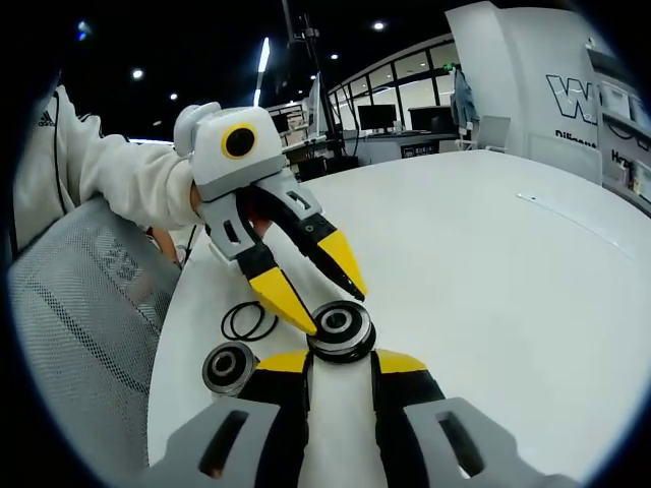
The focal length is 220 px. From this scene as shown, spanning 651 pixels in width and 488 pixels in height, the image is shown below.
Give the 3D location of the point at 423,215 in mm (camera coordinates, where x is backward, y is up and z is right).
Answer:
(-274, 48, 119)

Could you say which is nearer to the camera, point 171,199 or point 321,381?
point 321,381

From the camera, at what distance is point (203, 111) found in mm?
123

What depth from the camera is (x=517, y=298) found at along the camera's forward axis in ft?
0.403

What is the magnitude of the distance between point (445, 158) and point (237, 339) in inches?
29.89

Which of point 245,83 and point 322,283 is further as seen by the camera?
point 245,83

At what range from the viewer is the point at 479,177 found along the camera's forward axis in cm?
39.9

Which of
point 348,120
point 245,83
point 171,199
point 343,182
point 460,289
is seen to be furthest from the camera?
point 348,120

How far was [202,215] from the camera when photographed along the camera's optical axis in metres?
0.144

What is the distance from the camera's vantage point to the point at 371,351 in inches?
4.50

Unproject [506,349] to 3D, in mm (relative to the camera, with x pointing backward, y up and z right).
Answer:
(-94, -63, 108)

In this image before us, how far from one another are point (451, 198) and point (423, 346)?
27.4 centimetres

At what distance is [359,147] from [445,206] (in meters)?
2.433

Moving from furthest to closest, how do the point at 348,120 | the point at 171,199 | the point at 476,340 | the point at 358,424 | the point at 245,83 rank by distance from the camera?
the point at 348,120 → the point at 245,83 → the point at 171,199 → the point at 476,340 → the point at 358,424

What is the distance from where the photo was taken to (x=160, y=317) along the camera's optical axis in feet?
0.675

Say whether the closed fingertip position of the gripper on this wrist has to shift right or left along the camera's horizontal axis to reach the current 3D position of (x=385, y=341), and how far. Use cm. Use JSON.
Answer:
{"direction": "right", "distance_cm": 2.8}

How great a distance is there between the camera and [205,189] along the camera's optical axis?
0.137m

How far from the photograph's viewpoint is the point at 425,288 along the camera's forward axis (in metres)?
0.162

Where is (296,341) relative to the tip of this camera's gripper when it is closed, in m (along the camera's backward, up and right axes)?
(-0.017, -0.003, -0.032)

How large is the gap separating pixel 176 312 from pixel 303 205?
19.2 centimetres

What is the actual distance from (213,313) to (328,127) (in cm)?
76.1

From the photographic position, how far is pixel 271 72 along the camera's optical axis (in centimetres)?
294.0

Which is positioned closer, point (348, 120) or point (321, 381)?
point (321, 381)

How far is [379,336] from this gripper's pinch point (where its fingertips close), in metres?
0.027

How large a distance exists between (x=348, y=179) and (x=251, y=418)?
526 millimetres

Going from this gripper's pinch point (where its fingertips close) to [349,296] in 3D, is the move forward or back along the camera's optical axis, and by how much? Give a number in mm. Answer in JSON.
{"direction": "forward", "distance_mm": 47}

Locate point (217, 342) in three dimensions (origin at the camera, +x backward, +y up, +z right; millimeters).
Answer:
(-149, -77, -99)
